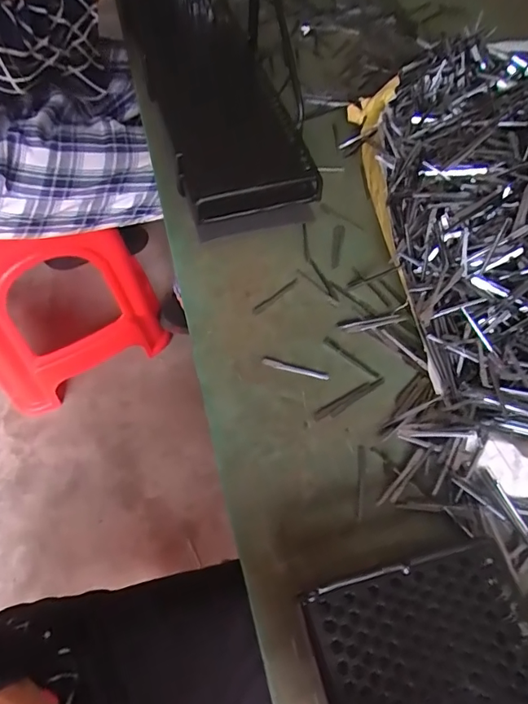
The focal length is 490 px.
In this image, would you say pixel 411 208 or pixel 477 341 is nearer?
pixel 477 341

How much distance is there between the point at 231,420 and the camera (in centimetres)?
47.9

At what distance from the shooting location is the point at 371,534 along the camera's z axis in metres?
0.42

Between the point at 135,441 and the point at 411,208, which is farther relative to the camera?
the point at 135,441

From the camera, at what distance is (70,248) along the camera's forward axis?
86.4 centimetres

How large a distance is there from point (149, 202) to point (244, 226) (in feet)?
0.91

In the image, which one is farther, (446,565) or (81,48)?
(81,48)

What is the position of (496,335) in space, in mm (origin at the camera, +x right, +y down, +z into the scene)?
(239, -17, 506)

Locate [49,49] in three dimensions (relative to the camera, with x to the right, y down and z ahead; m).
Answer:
(-0.280, -0.395, 0.642)

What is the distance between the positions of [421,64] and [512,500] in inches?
22.89

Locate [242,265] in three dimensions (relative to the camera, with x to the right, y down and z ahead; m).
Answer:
(-0.026, -0.104, 0.590)

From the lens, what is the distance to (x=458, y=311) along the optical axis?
0.51 m

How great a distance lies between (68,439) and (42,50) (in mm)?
773

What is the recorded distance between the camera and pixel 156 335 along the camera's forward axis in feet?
3.94

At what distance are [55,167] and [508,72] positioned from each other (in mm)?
643

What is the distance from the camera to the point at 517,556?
40.7cm

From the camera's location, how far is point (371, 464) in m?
0.45

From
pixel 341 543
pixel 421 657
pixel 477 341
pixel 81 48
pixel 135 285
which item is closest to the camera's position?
pixel 421 657

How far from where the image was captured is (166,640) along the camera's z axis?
45.1cm

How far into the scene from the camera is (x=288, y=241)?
0.60 metres

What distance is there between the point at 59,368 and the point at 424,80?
862 millimetres

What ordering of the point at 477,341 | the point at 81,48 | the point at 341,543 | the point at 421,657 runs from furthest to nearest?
the point at 81,48 → the point at 477,341 → the point at 341,543 → the point at 421,657

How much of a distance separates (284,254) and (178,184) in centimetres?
18.1
